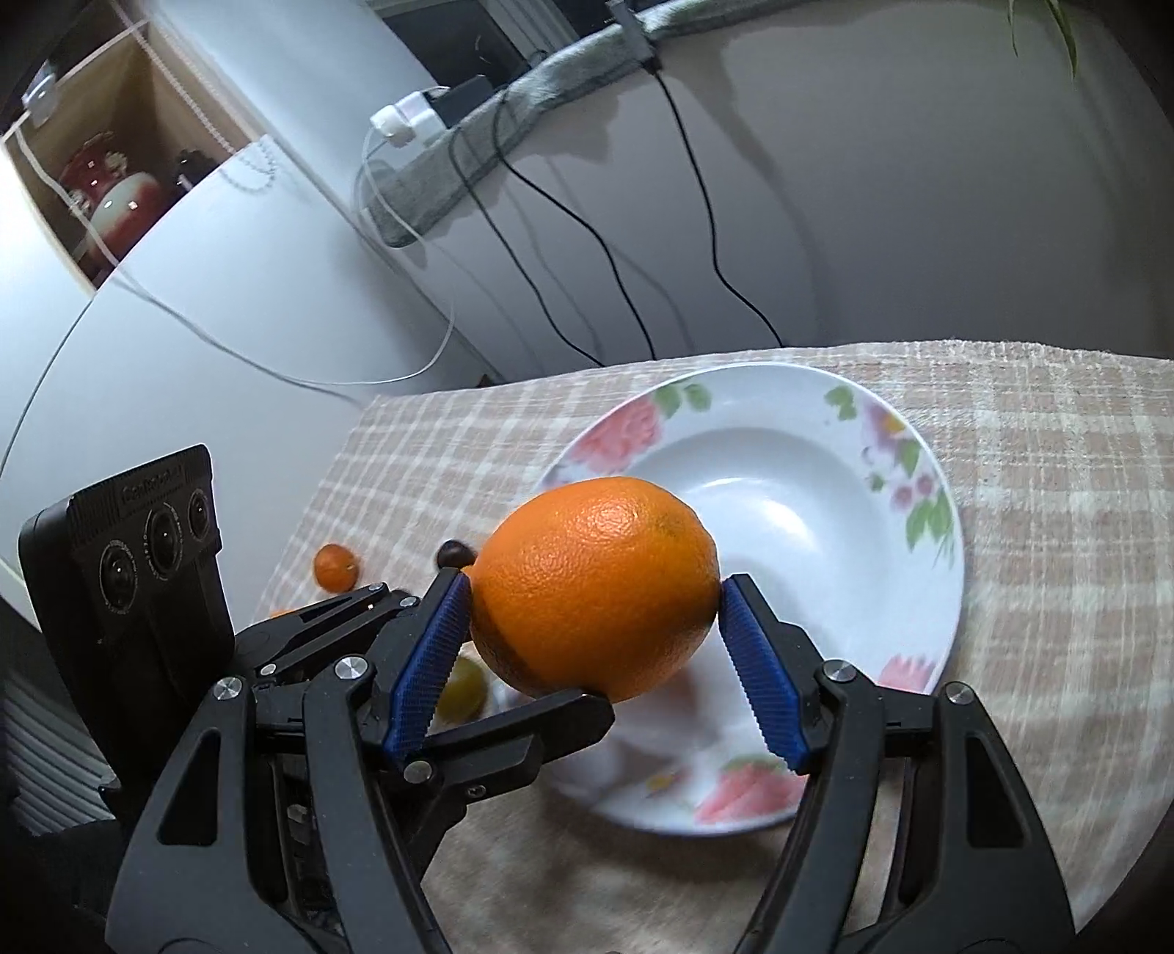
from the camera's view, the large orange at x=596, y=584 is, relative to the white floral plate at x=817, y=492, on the left.
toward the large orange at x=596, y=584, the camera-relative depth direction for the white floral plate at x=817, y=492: closer
